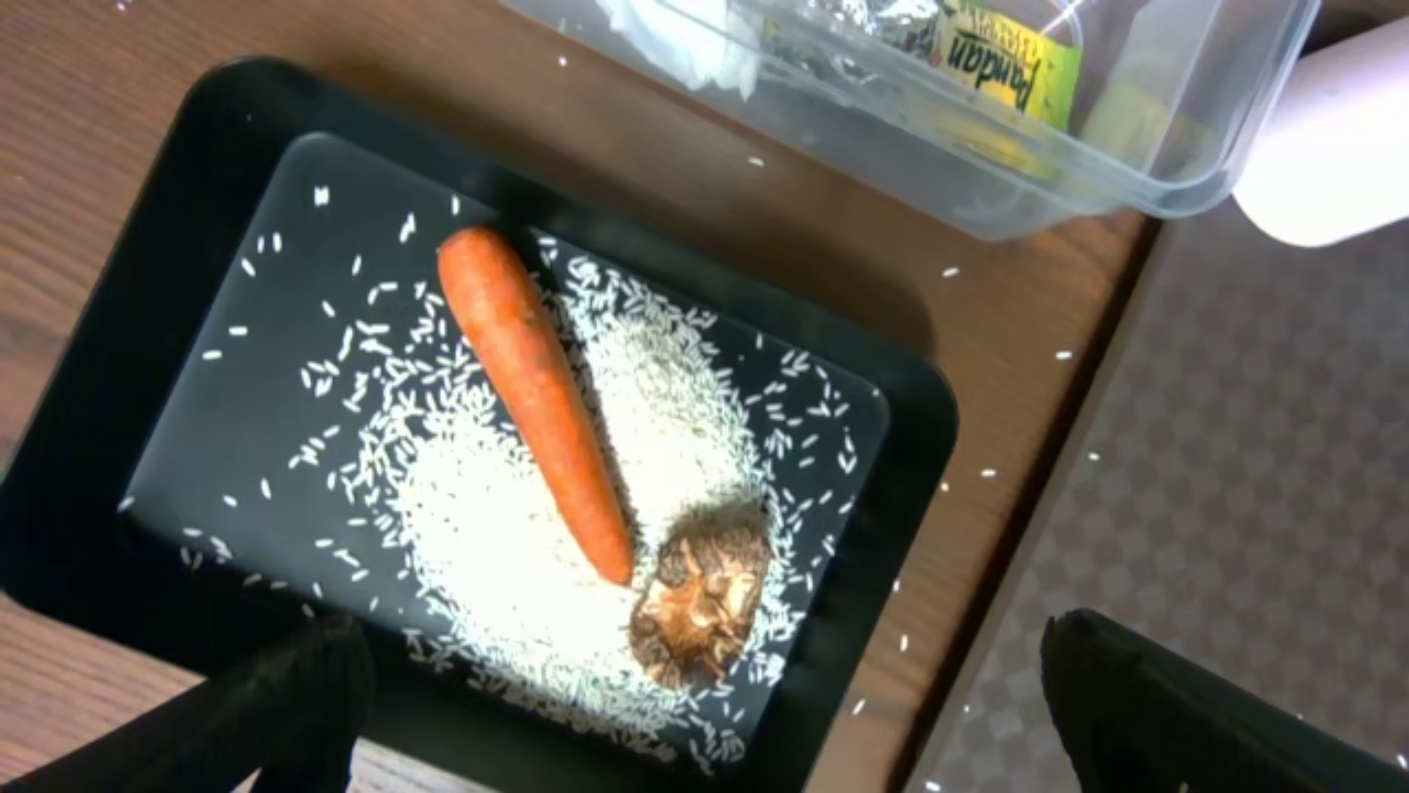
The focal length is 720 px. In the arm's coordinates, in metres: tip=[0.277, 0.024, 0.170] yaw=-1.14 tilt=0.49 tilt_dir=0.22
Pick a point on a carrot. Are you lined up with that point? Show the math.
Carrot: at (487, 285)
Where the gripper would land: (653, 496)
Gap right in the image ≈ -0.058 m
Gap up in the image ≈ 0.073 m
Image right, in the arm's axes = (cos(yaw), sin(yaw)) = (cos(-1.14), sin(-1.14)) = (0.418, -0.909)
Image up, in the arm's axes = (-sin(yaw), cos(yaw)) = (0.909, 0.418)
Move = gap right × image right + gap up × image up = -0.058 × (0.418, -0.909) + 0.073 × (0.909, 0.418) = (0.042, 0.083) m
Goal = tip + move = (0.277, 0.024) + (0.042, 0.083) = (0.319, 0.107) m
Length of the move = √(0.042² + 0.083²) = 0.093 m
Lined up (within 0.02 m)? 0.093 ≥ 0.02, so no
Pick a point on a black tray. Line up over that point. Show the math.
Black tray: at (91, 569)
Where the gripper would land: (653, 496)
Gap right in the image ≈ -0.193 m
Gap up in the image ≈ -0.026 m
Image right, in the arm's axes = (cos(yaw), sin(yaw)) = (cos(-1.14), sin(-1.14)) = (0.418, -0.909)
Image up, in the arm's axes = (-sin(yaw), cos(yaw)) = (0.909, 0.418)
Move = gap right × image right + gap up × image up = -0.193 × (0.418, -0.909) + (-0.026) × (0.909, 0.418) = (-0.104, 0.165) m
Goal = tip + move = (0.277, 0.024) + (-0.104, 0.165) = (0.173, 0.189) m
Length of the move = √((-0.104)² + 0.165²) = 0.195 m
Already lined up (within 0.02 m)? 0.195 ≥ 0.02, so no
